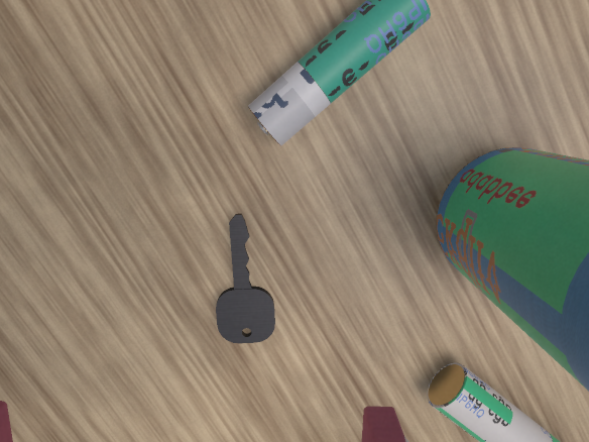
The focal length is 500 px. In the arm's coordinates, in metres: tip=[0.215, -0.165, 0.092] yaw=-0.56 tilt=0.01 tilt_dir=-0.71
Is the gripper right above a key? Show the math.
Key: at (243, 296)
Where the gripper would land: (219, 296)
Error right in the image ≈ 0.011 m
Error up in the image ≈ 0.001 m
Image right, in the arm's axes = (cos(yaw), sin(yaw)) = (cos(-0.56), sin(-0.56)) = (0.847, -0.531)
Image up, in the arm's axes = (-sin(yaw), cos(yaw)) = (0.531, 0.847)
Move = error right × image right + error up × image up = 0.011 × (0.847, -0.531) + 0.001 × (0.531, 0.847) = (0.010, -0.005) m
New position = tip + move = (0.215, -0.165) + (0.010, -0.005) = (0.225, -0.170) m
Length of the move = √(0.010² + (-0.005)²) = 0.011 m
Lined up (within 0.02 m)? 0.011 < 0.02, so yes
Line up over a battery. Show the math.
Battery: at (336, 65)
Where the gripper would land: (219, 296)
Error right in the image ≈ 0.043 m
Error up in the image ≈ 0.088 m
Image right, in the arm's axes = (cos(yaw), sin(yaw)) = (cos(-0.56), sin(-0.56)) = (0.847, -0.531)
Image up, in the arm's axes = (-sin(yaw), cos(yaw)) = (0.531, 0.847)
Move = error right × image right + error up × image up = 0.043 × (0.847, -0.531) + 0.088 × (0.531, 0.847) = (0.083, 0.052) m
New position = tip + move = (0.215, -0.165) + (0.083, 0.052) = (0.298, -0.113) m
Length of the move = √(0.083² + 0.052²) = 0.098 m
Lined up to begin with (within 0.02 m)? 0.098 ≥ 0.02, so no
